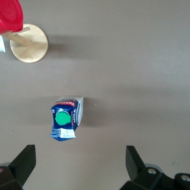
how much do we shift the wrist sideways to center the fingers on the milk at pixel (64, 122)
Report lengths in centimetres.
5.0 cm to the left.
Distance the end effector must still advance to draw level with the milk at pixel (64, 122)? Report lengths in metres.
0.193 m.
